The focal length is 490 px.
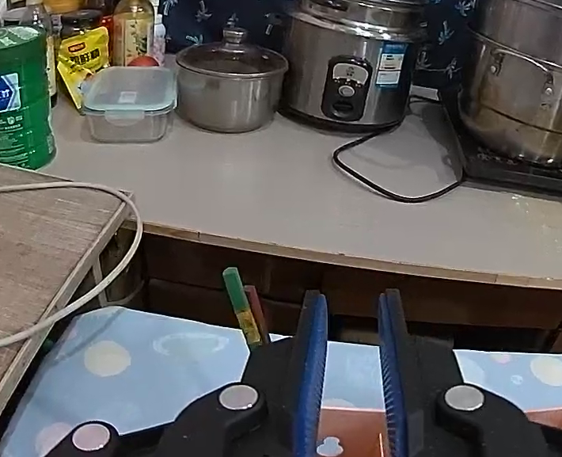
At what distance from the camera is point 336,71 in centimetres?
73.7

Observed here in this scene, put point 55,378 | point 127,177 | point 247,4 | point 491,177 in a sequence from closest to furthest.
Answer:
point 55,378 < point 127,177 < point 491,177 < point 247,4

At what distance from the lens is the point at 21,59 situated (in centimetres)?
53.0

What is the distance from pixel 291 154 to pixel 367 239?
8.72 inches

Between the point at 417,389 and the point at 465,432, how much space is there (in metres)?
0.014

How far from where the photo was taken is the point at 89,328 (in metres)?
0.471

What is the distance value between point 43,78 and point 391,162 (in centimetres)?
53.5

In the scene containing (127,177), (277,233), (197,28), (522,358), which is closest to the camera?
(522,358)

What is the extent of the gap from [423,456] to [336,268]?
1.923 ft

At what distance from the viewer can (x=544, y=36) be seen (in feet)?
1.898

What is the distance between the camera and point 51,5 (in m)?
0.797

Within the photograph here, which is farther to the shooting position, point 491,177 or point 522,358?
point 491,177

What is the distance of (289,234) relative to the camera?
574mm

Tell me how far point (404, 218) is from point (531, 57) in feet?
0.994

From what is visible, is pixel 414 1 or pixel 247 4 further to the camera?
pixel 247 4

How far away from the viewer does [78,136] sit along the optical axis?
0.721 metres

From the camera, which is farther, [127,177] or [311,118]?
[311,118]

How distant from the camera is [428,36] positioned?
95.1 cm

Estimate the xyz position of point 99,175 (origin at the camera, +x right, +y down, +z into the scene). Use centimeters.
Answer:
(-25.2, -6.7, 63.7)

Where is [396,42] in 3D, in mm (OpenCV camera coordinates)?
(180, -297, 721)

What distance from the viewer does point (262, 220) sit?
0.593 meters

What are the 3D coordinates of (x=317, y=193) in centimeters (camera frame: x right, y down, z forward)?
(4.8, -4.7, 65.2)

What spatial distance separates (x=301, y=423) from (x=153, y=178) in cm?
59.8
